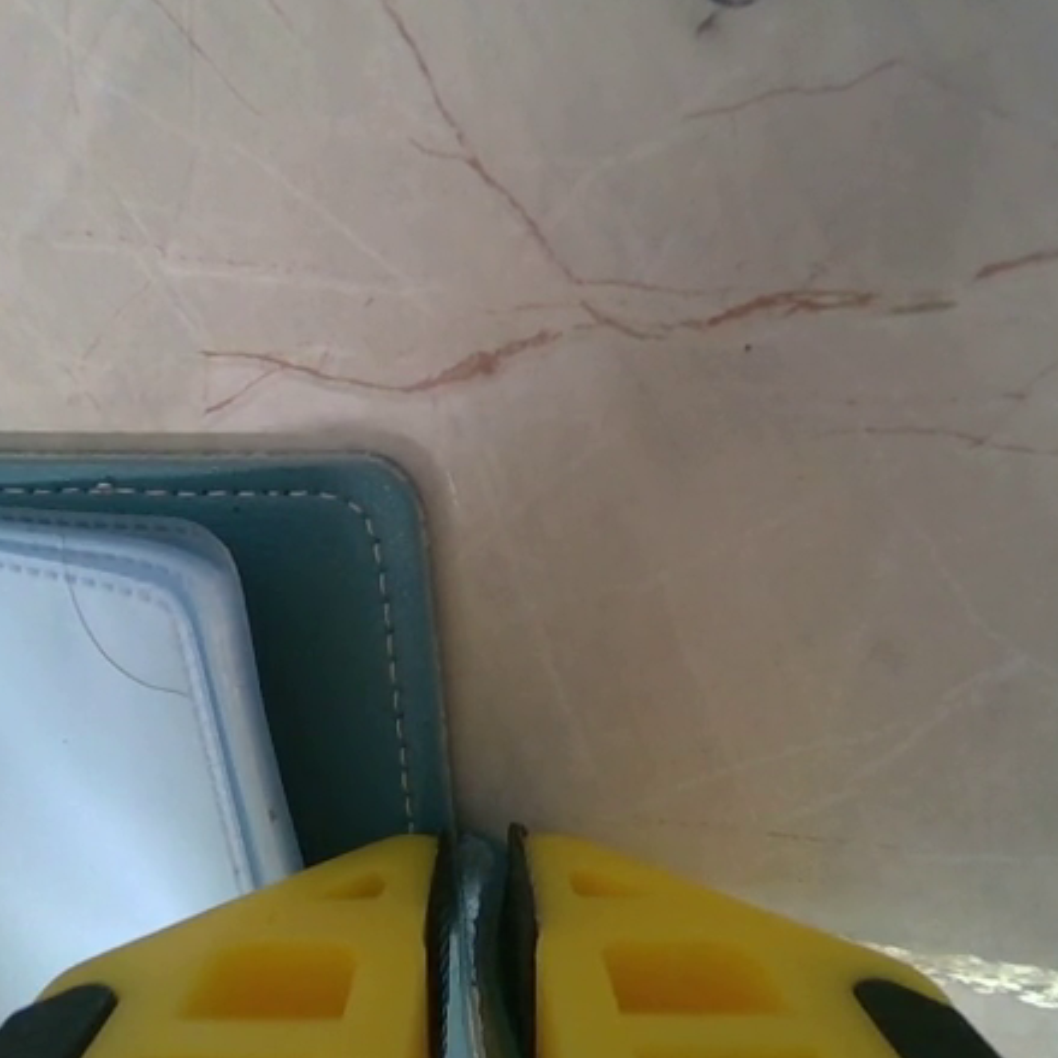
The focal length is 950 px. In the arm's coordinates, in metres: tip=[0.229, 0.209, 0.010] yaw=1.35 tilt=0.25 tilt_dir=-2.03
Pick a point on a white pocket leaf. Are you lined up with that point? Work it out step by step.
White pocket leaf: pixel (44, 765)
Where the gripper would land: (479, 884)
Gap right in the image ≈ -0.043 m
Gap up in the image ≈ 0.011 m
Image right, in the arm's axes = (cos(yaw), sin(yaw)) = (cos(1.35), sin(1.35)) = (0.219, 0.976)
Image up, in the arm's axes = (-sin(yaw), cos(yaw)) = (-0.976, 0.219)
Move = gap right × image right + gap up × image up = -0.043 × (0.219, 0.976) + 0.011 × (-0.976, 0.219) = (-0.020, -0.040) m
Target = tip + move = (0.229, 0.209) + (-0.020, -0.040) = (0.209, 0.169) m
Length of the move = √((-0.020)² + (-0.040)²) = 0.045 m
Lined up (within 0.02 m)? 0.045 ≥ 0.02, so no
